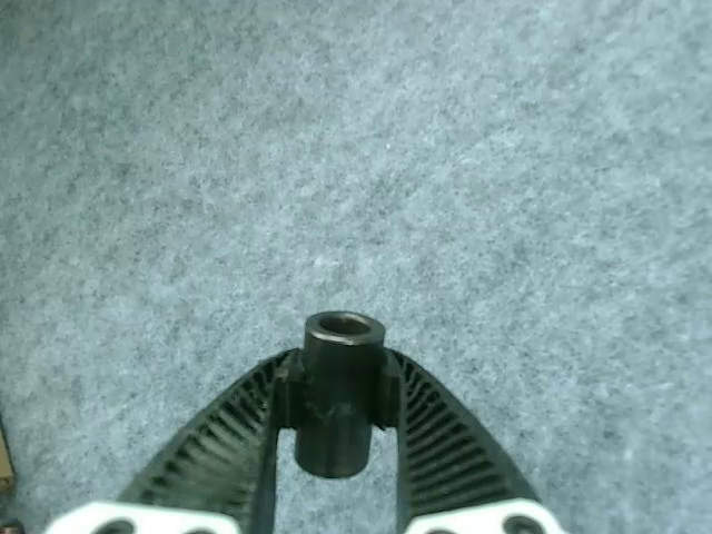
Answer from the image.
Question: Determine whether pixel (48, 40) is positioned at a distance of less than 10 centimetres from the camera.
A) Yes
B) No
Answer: B)

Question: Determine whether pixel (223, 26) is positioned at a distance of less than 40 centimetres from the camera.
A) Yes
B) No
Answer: A)

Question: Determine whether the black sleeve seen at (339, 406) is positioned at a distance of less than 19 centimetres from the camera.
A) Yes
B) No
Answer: A)

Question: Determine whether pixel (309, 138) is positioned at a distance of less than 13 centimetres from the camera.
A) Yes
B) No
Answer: B)

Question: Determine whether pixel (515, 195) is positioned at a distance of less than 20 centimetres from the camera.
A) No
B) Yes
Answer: B)

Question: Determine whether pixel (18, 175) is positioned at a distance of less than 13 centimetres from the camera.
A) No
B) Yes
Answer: A)

